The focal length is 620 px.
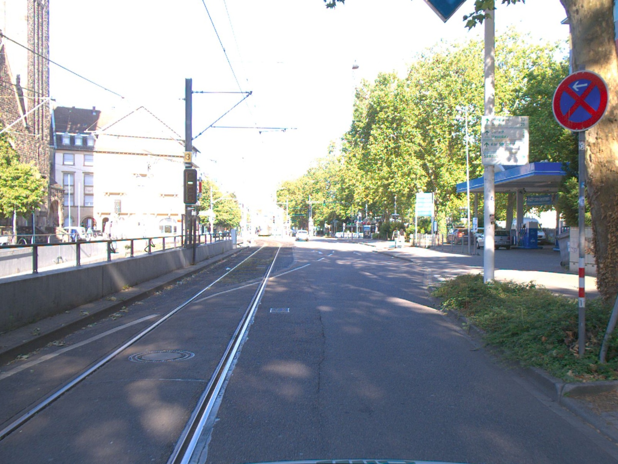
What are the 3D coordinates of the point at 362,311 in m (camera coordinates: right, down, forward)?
(1.06, 1.48, 12.29)

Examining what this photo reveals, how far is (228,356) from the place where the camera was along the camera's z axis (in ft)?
26.1

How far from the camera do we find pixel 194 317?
36.8 feet

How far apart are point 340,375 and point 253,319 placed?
4520 millimetres

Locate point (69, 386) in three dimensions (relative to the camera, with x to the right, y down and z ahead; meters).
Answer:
(-2.42, 1.49, 6.44)

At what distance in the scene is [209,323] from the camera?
10452 mm

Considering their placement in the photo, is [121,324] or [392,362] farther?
[121,324]

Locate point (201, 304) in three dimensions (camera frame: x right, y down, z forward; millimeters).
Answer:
(-2258, 1459, 13231)

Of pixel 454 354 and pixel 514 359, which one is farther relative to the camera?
pixel 454 354

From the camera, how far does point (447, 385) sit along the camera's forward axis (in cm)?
642

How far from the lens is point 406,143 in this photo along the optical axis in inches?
2502

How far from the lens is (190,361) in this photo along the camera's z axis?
7.55 m

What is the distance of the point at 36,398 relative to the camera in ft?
19.3

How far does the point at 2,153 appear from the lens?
49029 mm

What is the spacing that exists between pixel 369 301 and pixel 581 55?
7.72 meters

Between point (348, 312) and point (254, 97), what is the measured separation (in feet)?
48.0

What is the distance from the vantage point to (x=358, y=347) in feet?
27.9

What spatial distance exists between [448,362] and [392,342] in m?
1.42

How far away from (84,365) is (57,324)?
2471mm

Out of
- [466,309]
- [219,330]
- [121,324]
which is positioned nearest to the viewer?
[219,330]

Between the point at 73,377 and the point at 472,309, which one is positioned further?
the point at 472,309

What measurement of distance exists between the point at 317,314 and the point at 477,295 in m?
3.01

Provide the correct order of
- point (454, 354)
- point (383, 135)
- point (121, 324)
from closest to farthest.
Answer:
point (454, 354)
point (121, 324)
point (383, 135)
